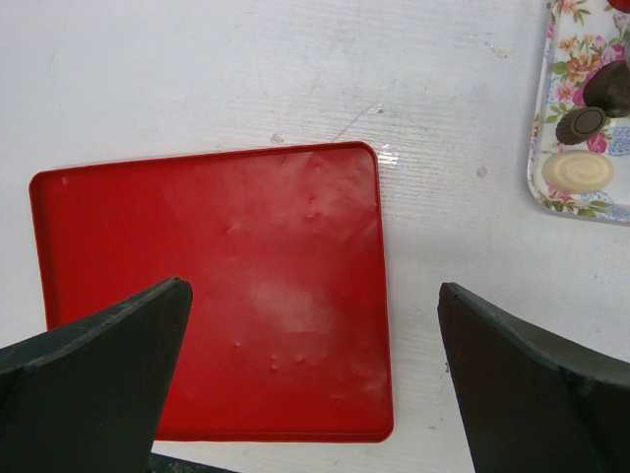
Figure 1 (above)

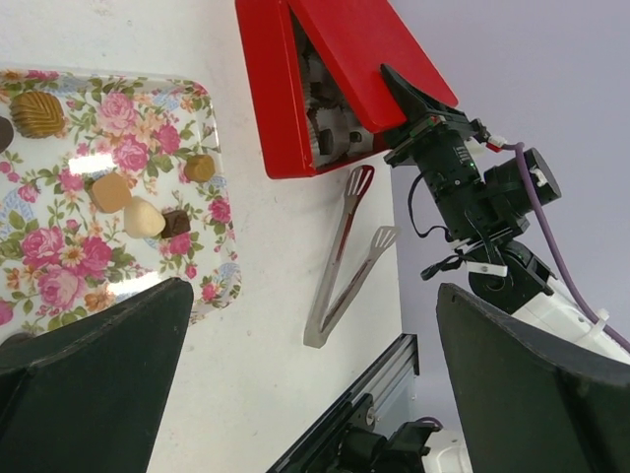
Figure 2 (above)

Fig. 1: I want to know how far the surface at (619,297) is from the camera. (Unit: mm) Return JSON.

{"value_mm": 264}

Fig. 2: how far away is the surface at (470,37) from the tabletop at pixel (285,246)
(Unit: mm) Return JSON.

{"value_mm": 473}

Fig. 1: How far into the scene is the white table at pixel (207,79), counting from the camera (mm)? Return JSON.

{"value_mm": 298}

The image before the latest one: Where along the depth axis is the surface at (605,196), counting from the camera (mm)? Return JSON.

{"value_mm": 259}

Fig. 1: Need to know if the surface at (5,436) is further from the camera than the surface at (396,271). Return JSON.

{"value": false}

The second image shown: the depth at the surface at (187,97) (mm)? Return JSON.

{"value_mm": 392}

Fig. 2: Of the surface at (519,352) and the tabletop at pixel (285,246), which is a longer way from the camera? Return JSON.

{"value": "tabletop at pixel (285,246)"}

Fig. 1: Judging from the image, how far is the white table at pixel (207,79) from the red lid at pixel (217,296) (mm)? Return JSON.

{"value_mm": 152}

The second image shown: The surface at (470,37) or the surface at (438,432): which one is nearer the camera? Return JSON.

{"value": "surface at (438,432)"}

